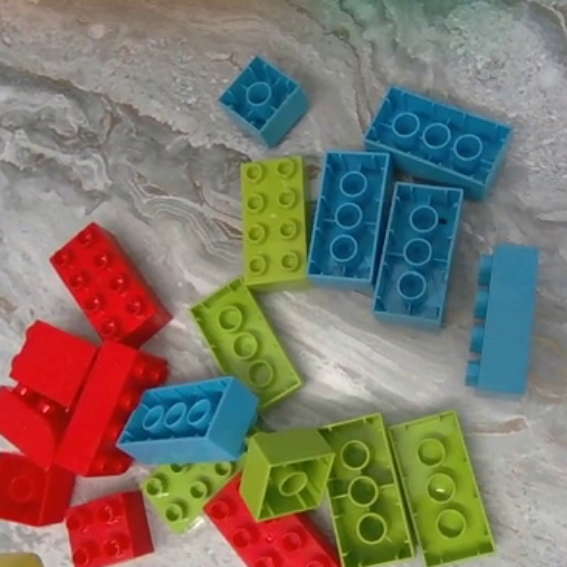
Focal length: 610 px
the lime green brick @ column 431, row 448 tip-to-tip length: 64 millimeters
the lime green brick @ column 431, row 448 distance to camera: 275 millimeters
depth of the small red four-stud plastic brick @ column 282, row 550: 267 millimeters
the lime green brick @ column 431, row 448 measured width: 32 millimeters
